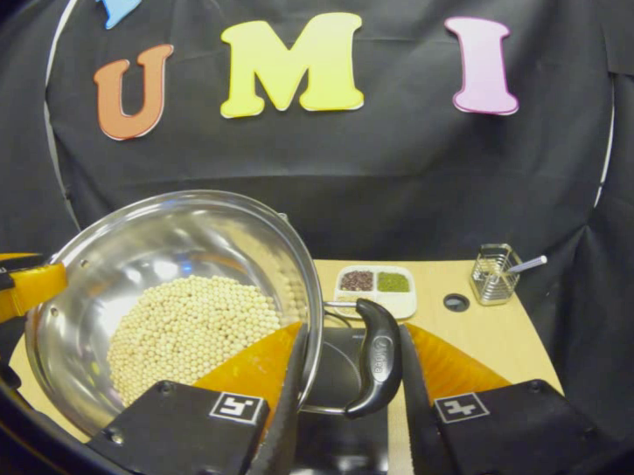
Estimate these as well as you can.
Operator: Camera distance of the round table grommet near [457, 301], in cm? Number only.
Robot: 48.7
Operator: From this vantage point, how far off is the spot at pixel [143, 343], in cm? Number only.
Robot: 18.8
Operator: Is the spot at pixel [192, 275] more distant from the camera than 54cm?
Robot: No
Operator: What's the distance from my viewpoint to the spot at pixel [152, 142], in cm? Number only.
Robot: 66.2
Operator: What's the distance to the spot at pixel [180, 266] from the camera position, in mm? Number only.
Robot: 252
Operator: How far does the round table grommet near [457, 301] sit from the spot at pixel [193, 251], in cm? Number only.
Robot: 47.5
